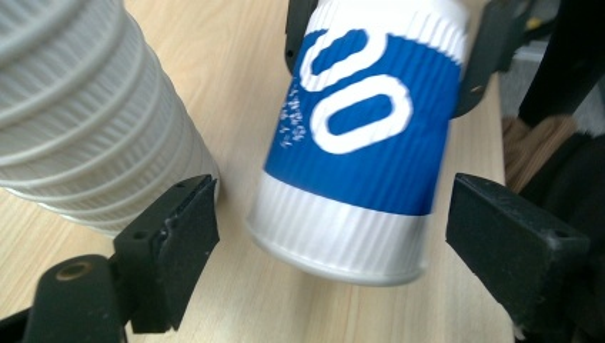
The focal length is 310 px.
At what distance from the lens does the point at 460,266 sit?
0.179 metres

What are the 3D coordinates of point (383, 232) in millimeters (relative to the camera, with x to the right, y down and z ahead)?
(25, 19, 96)

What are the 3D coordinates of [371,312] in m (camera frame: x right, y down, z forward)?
(0.038, 0.077, 0.169)

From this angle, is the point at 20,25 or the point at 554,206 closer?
the point at 20,25

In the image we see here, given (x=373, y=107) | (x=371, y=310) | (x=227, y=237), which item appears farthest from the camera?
(x=227, y=237)

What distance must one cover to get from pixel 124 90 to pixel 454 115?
116 mm

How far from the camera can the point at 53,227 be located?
0.639 feet

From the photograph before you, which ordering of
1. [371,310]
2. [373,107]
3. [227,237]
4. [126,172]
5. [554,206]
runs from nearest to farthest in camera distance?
1. [373,107]
2. [126,172]
3. [371,310]
4. [227,237]
5. [554,206]

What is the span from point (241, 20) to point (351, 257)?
260 mm

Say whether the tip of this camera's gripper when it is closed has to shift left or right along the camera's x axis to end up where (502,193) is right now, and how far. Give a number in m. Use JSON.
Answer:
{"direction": "right", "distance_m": 0.033}

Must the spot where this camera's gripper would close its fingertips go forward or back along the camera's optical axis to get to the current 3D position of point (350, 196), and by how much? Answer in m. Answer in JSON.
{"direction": "back", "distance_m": 0.019}

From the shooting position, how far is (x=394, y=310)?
0.169 metres

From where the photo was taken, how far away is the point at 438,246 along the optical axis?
184mm

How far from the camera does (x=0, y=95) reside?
3.06 inches

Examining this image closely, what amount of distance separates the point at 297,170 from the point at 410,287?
0.385 feet

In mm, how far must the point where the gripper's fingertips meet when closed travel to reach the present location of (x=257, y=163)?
108

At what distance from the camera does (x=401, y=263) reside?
0.100 m

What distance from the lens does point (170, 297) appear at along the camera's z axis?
0.070 metres

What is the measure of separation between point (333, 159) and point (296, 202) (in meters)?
0.018

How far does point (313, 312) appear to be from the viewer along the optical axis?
0.170 meters

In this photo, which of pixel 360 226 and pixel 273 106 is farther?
pixel 273 106

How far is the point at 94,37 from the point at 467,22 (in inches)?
4.57

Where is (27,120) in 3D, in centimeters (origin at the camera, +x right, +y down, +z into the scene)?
(-7.7, -1.4, 8.6)

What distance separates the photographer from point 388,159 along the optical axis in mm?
95

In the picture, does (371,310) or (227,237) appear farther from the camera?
(227,237)

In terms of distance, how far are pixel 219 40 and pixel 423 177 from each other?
0.236 meters

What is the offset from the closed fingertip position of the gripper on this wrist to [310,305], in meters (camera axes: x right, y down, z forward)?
(-0.005, 0.066, 0.058)
